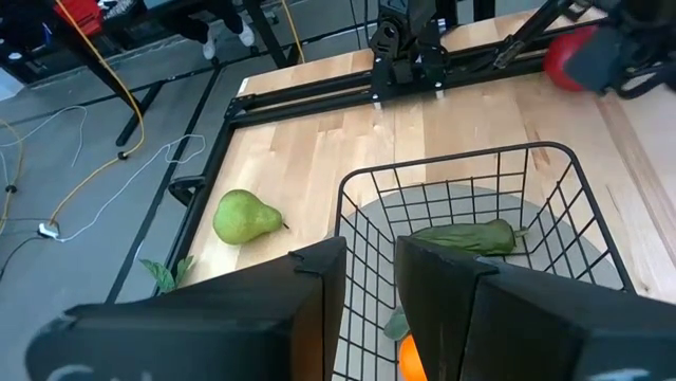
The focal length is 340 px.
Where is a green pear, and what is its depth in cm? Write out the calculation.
Pixel: (245, 218)
Opposite edges: (213, 227), (266, 205)
Size in pixels = √((266 − 213)² + (227 − 205)²) = 57 px
True size ≈ 8.5 cm
Depth = focal length × true size / size in pixels = 340 × 8.5 / 57 = 50.7 cm
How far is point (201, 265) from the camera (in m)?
0.57
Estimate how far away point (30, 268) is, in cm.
249.7
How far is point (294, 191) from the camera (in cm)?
58.9
